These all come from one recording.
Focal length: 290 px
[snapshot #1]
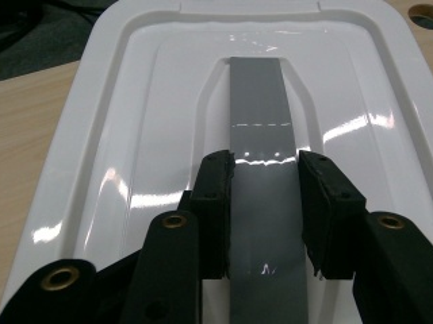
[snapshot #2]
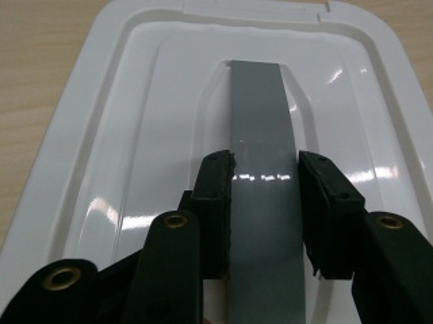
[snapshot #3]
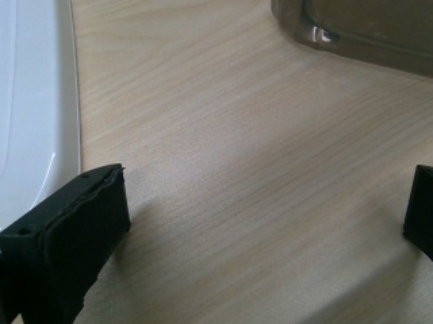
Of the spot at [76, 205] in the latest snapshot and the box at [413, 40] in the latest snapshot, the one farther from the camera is the box at [413, 40] in the latest snapshot.
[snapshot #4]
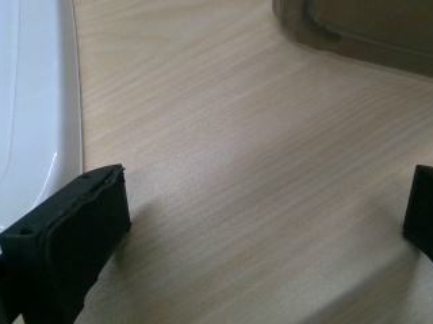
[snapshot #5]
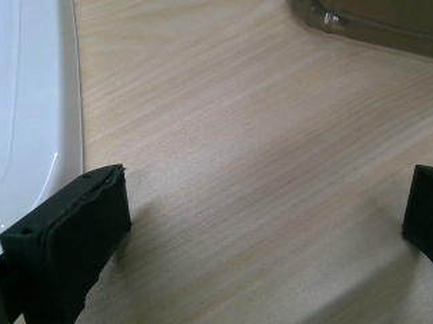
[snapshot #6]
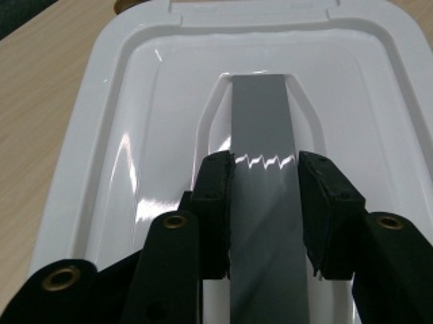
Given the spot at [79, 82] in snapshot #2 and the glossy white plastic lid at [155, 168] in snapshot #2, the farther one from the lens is the spot at [79, 82] in snapshot #2.
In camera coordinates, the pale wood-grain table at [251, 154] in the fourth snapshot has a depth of 11.0 centimeters.
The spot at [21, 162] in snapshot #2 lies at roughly 15.5 centimeters from the camera.
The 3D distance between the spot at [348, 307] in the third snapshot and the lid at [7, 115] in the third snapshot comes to 14.0 centimeters.
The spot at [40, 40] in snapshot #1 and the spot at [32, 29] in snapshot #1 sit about 8.8 centimeters from each other.
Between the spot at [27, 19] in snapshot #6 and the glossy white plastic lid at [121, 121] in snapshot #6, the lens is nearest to the glossy white plastic lid at [121, 121] in snapshot #6.
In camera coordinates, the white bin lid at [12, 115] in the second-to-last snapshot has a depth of 11.9 centimeters.
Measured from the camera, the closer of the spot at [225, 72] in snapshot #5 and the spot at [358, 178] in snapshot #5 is the spot at [358, 178] in snapshot #5.
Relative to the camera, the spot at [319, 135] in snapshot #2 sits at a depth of 16.6 centimeters.
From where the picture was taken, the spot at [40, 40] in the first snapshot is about 132.5 centimeters away.
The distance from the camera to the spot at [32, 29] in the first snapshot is 136.2 centimeters.
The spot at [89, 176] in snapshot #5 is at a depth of 8.1 centimeters.
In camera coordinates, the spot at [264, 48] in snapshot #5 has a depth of 13.3 centimeters.
